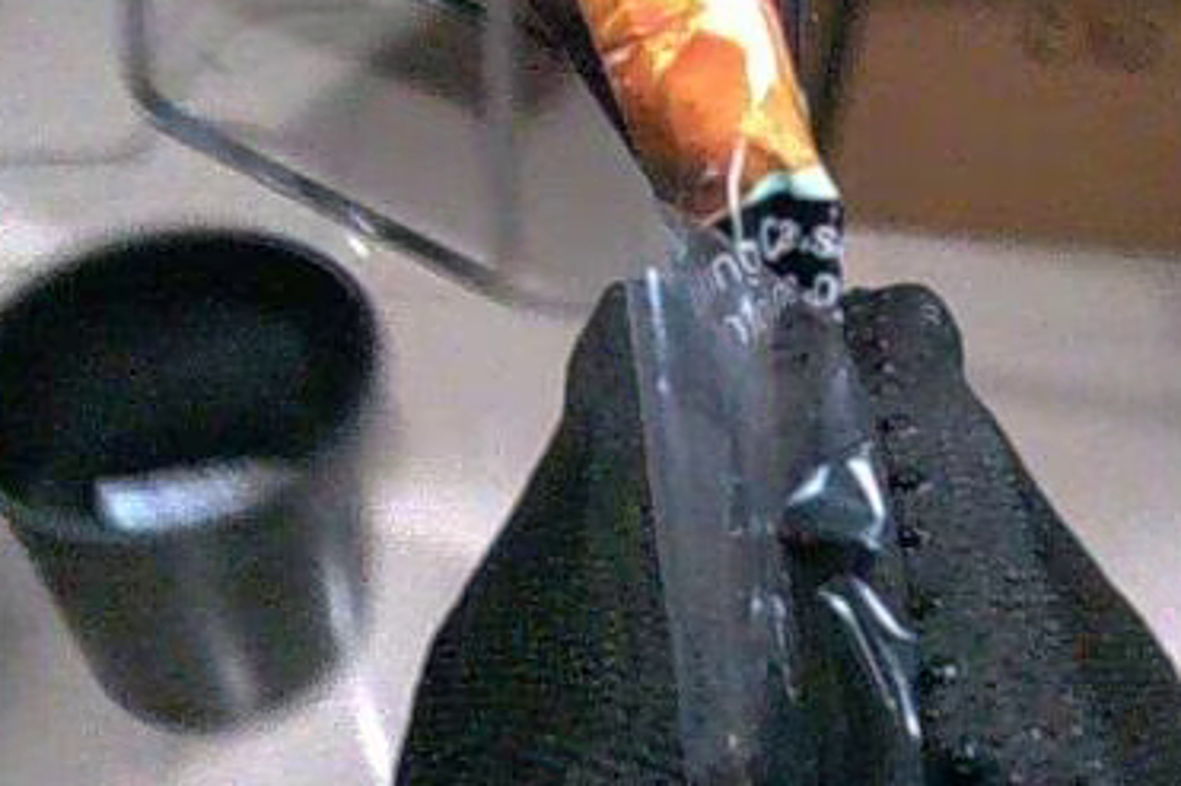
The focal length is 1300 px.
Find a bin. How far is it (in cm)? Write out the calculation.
Location: (192, 443)
Endpoints: (76, 257), (345, 659)
Size in pixels = √((345 − 76)² + (659 − 257)²) = 484 px
Actual size ≈ 31.6 cm
Distance from the camera = focal length × actual size ÷ size in pixels = 1300 × 31.6 ÷ 484 = 84.9 cm
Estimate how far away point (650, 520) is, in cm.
6.7
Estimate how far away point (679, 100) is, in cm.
9.5
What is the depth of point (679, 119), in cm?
9.4
